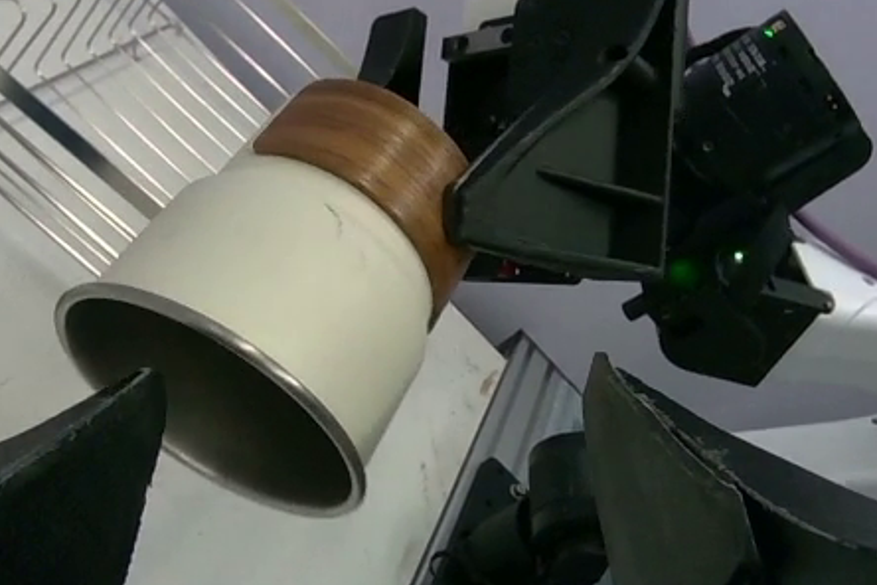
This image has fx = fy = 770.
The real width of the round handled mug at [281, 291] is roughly 7 centimetres.
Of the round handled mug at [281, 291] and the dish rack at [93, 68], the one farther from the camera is the dish rack.
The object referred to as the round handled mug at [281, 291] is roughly 10 centimetres long.
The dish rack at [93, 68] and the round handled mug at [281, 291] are 54 centimetres apart.
